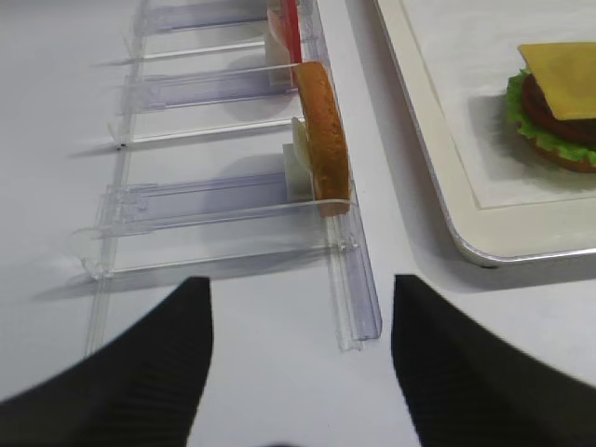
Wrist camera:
* **gripper approach distance the cheese at [562, 67] (centimetres):** 23.8
* **tool-frame planar fingertip move to the cheese at [562, 67] (centimetres; positive means left and up):** [-19.0, 4.0]
